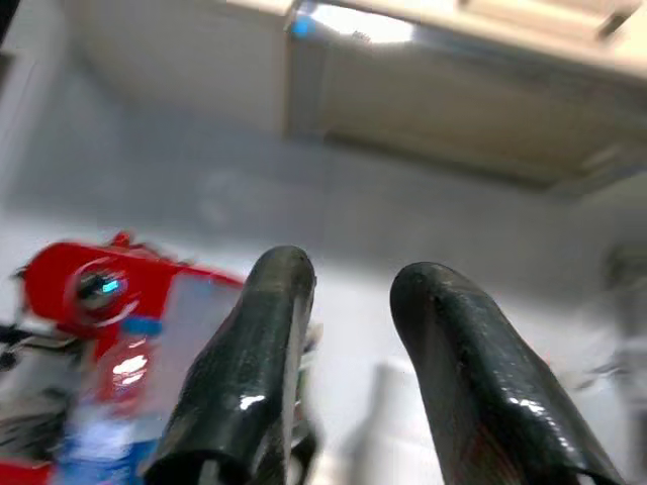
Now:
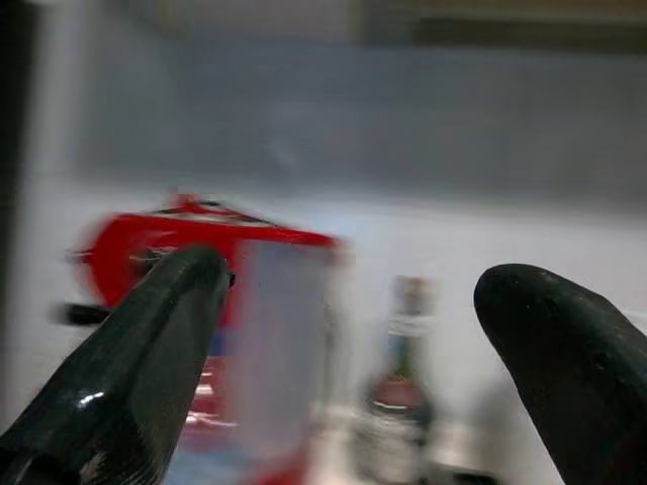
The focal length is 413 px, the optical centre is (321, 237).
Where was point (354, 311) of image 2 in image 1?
hidden
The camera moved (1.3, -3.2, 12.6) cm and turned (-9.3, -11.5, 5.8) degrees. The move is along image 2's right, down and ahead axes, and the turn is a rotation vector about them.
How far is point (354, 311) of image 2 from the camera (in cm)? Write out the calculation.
Match in image 1: hidden, so can't triangulate
Estimated depth: about 54.2 cm
